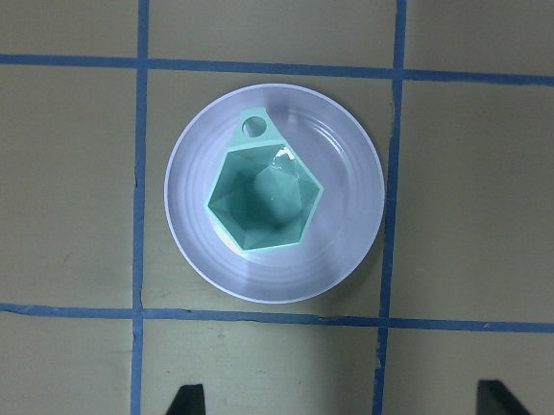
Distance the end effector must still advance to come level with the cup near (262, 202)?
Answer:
0.275 meters
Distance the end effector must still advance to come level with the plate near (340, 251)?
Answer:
0.268 meters
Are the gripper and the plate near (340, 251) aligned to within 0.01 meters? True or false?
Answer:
false
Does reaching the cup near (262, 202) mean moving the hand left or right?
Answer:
left
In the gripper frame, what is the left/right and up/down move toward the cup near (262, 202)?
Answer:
left: 0.054 meters, then up: 0.056 meters
